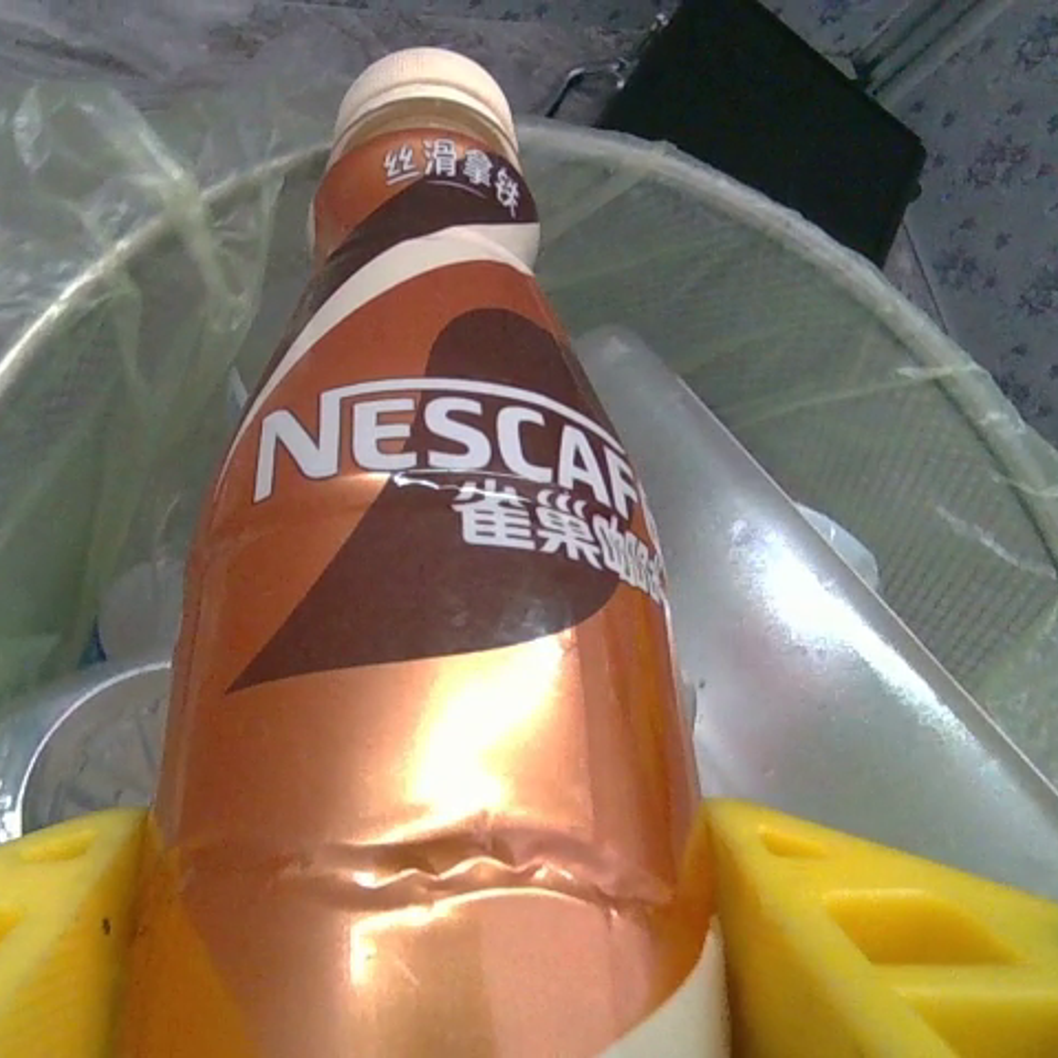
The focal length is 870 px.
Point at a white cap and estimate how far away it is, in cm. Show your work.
Pixel: (417, 71)
Endpoints: (344, 99), (505, 99)
Apparent size = 505 - 344 = 161 px
Actual size: about 2.5 cm
Distance from the camera = focal length * actual size / apparent size = 870 * 2.5 / 161 = 13.5 cm
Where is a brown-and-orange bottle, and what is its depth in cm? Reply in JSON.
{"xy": [426, 847], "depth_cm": 6.4}
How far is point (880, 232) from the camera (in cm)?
56.5
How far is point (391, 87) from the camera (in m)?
0.129
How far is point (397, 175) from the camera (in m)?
0.117
